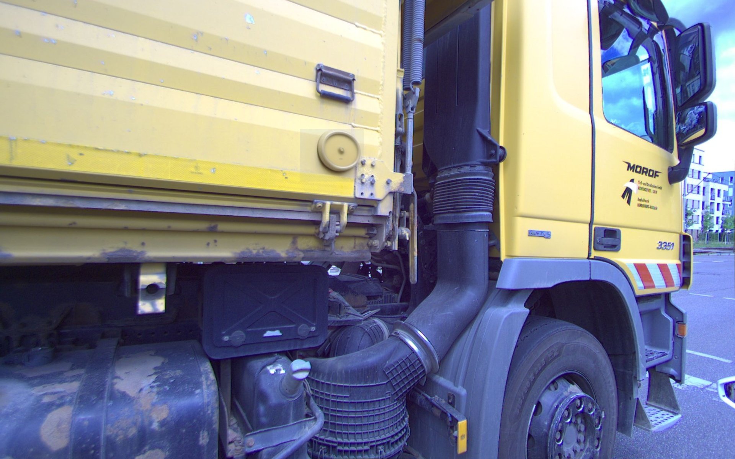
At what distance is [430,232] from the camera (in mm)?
1799

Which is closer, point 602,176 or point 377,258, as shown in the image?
point 602,176

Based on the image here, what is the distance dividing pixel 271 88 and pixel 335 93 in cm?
19

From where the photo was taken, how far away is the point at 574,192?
5.65 feet

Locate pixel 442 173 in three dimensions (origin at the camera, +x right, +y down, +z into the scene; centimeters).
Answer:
(32, -25, 165)

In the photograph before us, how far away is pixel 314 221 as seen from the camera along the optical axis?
3.92ft

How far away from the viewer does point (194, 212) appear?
105cm

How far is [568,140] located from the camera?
1.63m

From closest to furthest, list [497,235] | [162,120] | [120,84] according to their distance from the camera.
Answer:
[120,84] → [162,120] → [497,235]

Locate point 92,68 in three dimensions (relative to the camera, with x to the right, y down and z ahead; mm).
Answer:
(-786, -446, 1068)

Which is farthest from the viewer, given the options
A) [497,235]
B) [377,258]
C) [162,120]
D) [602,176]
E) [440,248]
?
[377,258]

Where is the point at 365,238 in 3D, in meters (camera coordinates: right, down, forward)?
(-0.04, 0.05, 2.78)

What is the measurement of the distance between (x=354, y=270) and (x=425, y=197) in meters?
1.56

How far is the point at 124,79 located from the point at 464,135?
1.28 metres

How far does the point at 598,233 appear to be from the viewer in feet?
6.51

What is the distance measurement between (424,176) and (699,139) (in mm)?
1590

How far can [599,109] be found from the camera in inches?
75.3

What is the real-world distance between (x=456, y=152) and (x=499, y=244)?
528mm

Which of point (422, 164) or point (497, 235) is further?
point (422, 164)

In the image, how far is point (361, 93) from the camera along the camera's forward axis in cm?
123

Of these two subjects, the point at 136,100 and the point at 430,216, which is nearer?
the point at 136,100

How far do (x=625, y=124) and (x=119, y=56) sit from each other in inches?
90.4

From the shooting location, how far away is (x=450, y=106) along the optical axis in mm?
1749
